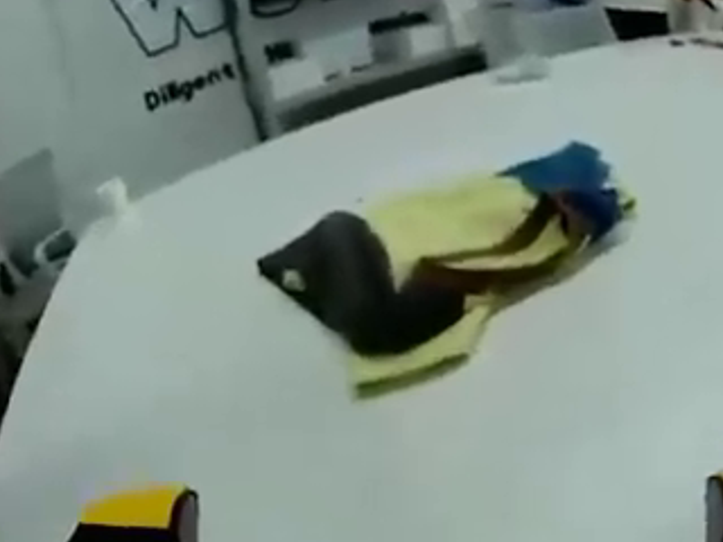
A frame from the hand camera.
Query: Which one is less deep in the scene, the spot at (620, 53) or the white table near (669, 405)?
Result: the white table near (669, 405)
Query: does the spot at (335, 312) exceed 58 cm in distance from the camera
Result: no
